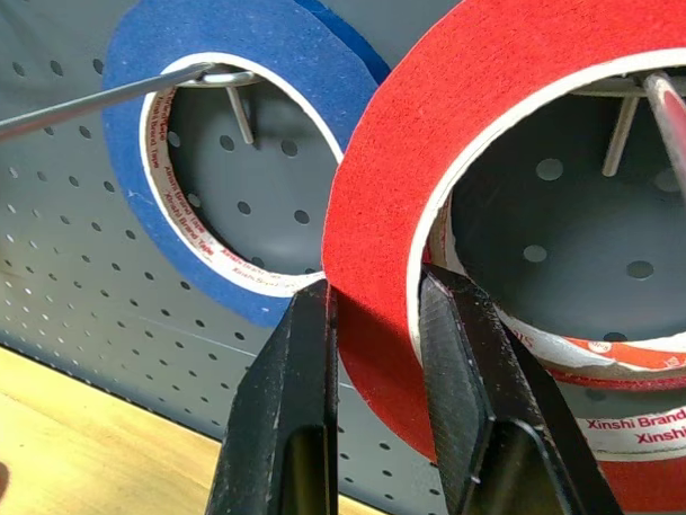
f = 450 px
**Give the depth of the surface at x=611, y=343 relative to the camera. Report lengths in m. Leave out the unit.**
0.119

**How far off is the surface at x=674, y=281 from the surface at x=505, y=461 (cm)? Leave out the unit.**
7.6

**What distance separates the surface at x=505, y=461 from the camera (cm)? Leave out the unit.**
6.1

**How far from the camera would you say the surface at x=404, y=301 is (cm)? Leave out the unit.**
9.4

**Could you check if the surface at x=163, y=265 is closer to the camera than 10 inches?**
yes

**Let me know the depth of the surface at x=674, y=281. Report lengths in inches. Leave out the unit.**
4.2

